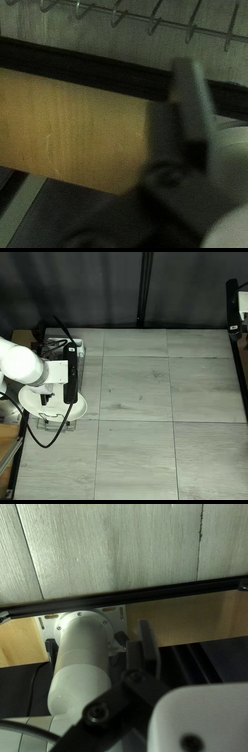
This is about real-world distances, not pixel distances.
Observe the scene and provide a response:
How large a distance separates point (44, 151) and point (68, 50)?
0.13 m

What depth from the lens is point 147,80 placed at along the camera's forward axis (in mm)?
437

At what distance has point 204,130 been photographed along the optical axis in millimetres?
113

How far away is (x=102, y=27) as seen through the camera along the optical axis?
42.9cm

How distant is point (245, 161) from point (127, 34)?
0.14 metres

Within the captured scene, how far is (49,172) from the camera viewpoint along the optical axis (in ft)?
1.79

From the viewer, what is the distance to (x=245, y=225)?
7.9cm

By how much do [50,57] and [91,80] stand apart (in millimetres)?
41

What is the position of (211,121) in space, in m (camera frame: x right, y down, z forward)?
(0.020, -0.001, 0.119)

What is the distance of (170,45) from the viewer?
42.1 centimetres

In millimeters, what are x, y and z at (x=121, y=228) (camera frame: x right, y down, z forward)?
(0, 20, 102)

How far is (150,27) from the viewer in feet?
1.35

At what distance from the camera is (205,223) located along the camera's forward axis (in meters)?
0.10

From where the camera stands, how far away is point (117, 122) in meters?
0.48

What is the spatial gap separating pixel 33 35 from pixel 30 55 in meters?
0.02

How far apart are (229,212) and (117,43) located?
0.35 m

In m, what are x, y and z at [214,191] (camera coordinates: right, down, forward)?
(0.018, 0.013, 0.103)
